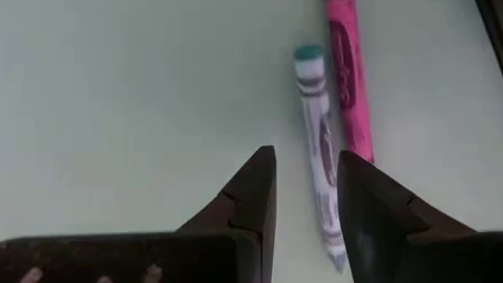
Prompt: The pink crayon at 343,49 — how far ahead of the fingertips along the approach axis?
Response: about 2.2 centimeters

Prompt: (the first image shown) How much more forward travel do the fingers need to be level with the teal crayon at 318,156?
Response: about 2.1 centimeters

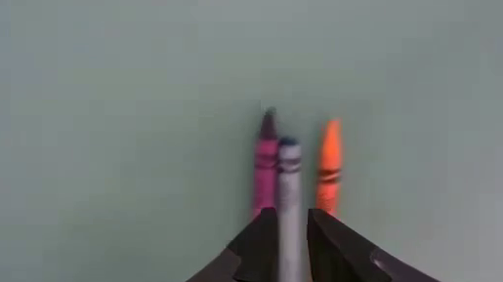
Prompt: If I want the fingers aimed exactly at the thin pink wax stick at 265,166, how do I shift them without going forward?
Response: left by 0.9 centimeters, up by 0.4 centimeters

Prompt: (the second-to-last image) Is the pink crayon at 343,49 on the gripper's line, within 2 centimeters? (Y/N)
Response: N

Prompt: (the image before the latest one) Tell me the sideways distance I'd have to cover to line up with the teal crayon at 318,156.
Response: right by 0.5 centimeters

